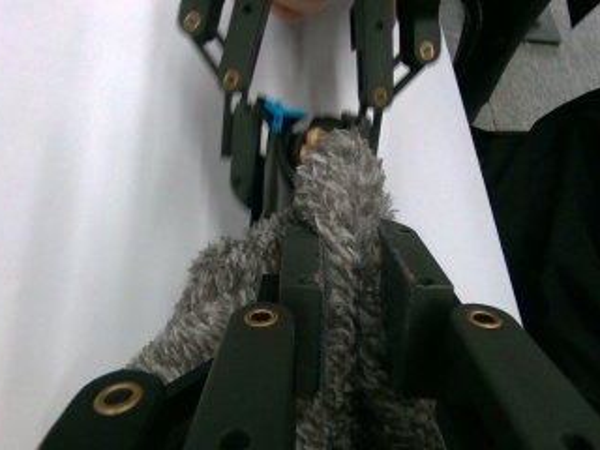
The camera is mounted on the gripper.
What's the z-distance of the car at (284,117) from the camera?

Approx. 155 millimetres.

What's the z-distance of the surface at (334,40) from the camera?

Approx. 241 millimetres.

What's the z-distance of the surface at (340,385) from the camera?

Approx. 83 millimetres.

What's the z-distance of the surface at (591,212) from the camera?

Approx. 285 millimetres.

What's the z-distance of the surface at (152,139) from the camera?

Approx. 204 millimetres.

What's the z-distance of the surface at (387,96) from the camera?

Approx. 145 millimetres.

